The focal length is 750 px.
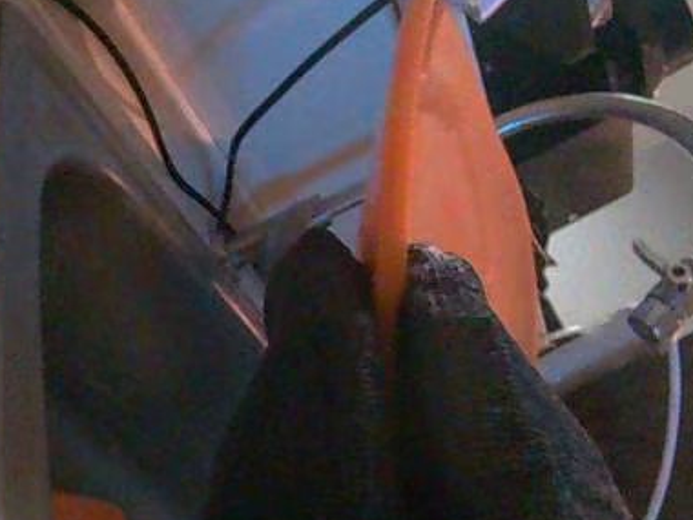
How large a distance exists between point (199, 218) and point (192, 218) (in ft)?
0.040

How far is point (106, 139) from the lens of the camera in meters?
0.401

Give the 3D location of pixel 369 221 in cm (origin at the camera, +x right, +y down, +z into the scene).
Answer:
(0.3, -0.5, 9.2)

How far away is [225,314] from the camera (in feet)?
1.723

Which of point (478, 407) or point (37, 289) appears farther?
point (37, 289)

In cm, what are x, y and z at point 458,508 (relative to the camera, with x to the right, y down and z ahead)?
(0.9, 2.0, 6.4)

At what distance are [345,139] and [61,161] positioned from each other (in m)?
0.275

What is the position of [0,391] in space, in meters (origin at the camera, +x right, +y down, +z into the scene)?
(-0.089, 0.034, 0.191)

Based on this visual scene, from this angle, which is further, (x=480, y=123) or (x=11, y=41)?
(x=11, y=41)

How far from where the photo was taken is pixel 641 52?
2.256 ft

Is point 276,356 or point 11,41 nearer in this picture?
point 276,356

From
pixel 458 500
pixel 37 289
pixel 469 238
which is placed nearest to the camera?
pixel 458 500

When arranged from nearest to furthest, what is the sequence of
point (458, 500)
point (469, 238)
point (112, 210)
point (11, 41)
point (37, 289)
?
point (458, 500), point (469, 238), point (37, 289), point (11, 41), point (112, 210)

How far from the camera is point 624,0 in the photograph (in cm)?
68.8

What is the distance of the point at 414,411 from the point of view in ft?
0.233

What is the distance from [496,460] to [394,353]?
0.058 ft

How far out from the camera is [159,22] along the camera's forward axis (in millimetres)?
453

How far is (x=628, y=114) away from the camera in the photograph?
497 millimetres

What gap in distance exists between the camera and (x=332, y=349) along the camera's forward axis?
70 mm

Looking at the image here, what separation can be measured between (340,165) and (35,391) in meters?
0.405

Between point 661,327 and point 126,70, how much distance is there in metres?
0.339

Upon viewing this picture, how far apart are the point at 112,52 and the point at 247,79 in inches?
3.83

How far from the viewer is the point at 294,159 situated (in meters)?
0.572
